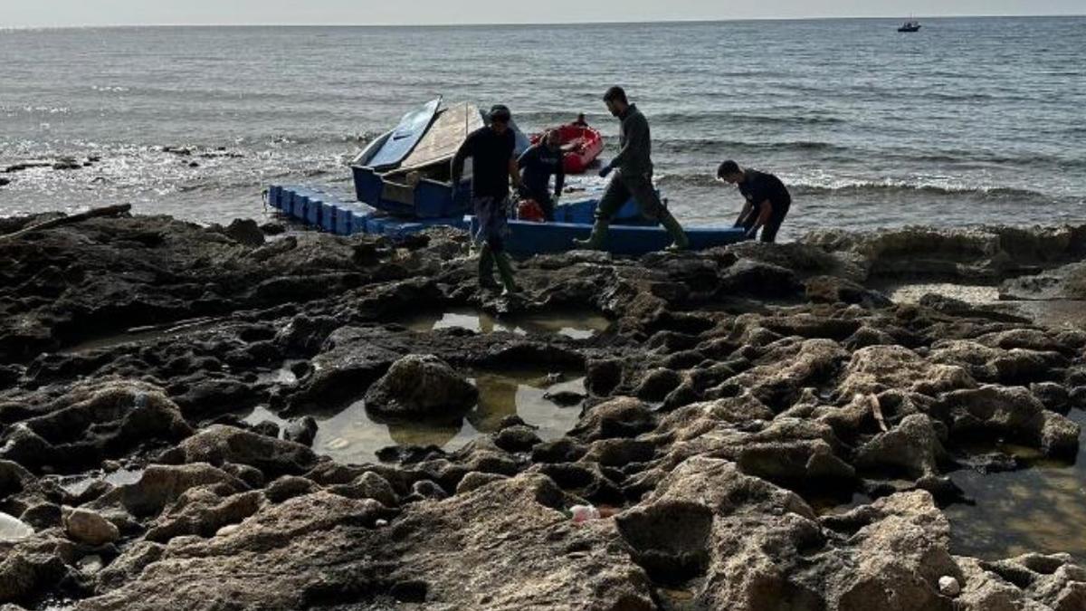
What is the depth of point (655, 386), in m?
9.20
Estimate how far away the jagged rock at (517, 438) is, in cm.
803.9
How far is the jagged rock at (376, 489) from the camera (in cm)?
672.3
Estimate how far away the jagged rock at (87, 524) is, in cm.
640.2
